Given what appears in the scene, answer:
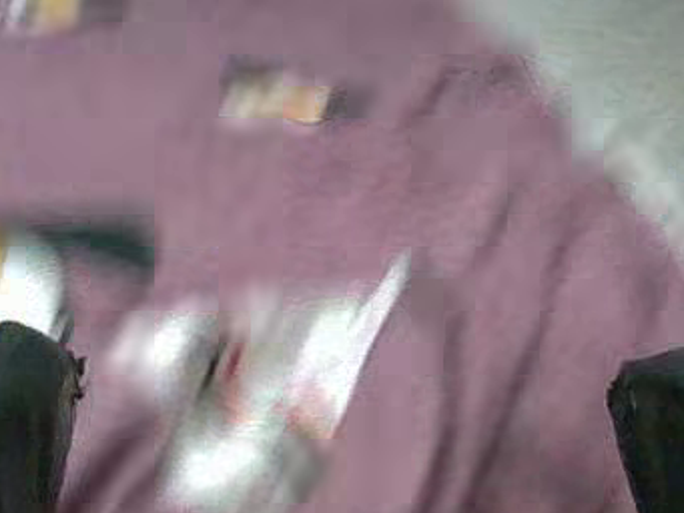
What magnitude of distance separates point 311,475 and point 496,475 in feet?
0.235

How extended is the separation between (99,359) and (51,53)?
569 mm

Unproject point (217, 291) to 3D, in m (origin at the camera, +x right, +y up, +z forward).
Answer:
(-0.068, -0.020, 0.442)

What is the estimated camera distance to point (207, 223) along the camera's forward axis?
1.675 ft

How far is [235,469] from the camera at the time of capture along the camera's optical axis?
0.278 m

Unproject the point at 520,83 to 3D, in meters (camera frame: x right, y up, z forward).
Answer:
(0.171, 0.165, 0.824)

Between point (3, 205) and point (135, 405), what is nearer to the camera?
point (135, 405)

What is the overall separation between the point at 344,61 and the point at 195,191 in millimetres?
318

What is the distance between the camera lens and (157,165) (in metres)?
0.577

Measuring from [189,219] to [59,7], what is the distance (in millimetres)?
466

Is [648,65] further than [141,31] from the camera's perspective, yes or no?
Yes

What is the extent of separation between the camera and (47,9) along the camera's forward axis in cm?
85.4

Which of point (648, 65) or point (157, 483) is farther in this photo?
point (648, 65)

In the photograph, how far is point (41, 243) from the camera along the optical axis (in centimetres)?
46.6

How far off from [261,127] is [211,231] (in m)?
0.174

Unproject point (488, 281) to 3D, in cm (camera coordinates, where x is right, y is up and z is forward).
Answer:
(6.3, -1.2, 36.4)

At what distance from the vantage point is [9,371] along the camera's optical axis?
0.262 feet

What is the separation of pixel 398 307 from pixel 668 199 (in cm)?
40.8

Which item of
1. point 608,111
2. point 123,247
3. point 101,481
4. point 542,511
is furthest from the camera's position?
point 608,111

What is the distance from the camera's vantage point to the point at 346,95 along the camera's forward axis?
74.0 cm

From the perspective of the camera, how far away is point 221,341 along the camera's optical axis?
13.12 inches

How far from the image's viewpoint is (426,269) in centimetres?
36.7

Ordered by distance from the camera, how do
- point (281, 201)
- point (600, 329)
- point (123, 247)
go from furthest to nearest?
point (281, 201) → point (123, 247) → point (600, 329)
